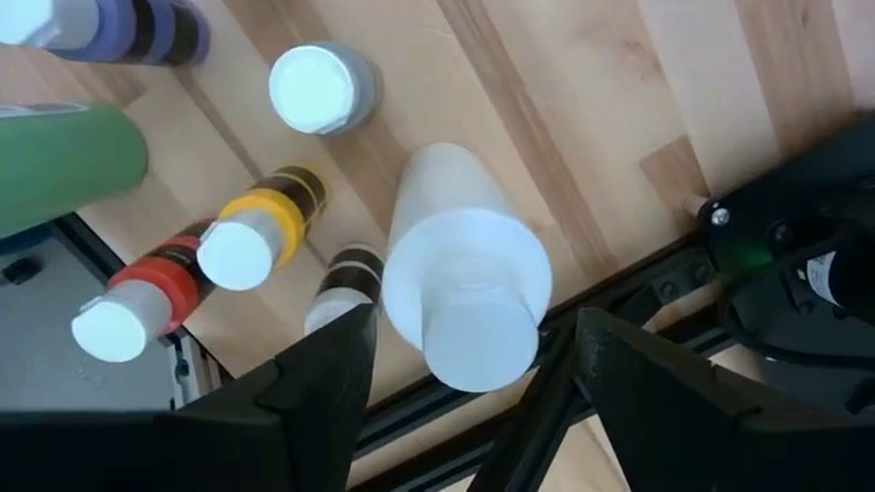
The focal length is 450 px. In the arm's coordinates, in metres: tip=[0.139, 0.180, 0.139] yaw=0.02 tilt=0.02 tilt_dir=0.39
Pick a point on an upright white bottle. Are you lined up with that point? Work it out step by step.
Upright white bottle: at (462, 279)
Where the gripper would land: (482, 323)
Error right in the image ~ -0.005 m
Error up in the image ~ 0.010 m
Image right, in the arm's axes = (cos(yaw), sin(yaw)) = (cos(0.02), sin(0.02)) = (1.000, 0.020)
Image up, in the arm's axes = (-sin(yaw), cos(yaw)) = (-0.020, 1.000)
Move = error right * image right + error up * image up = -0.005 * (1.000, 0.020) + 0.010 * (-0.020, 1.000) = (-0.005, 0.010) m
Goal = tip + move = (0.139, 0.180) + (-0.005, 0.010) = (0.134, 0.190) m
Length of the move = sqrt((-0.005)**2 + 0.010**2) = 0.011 m
Lined up (within 0.02 m)? 0.011 < 0.02, so yes
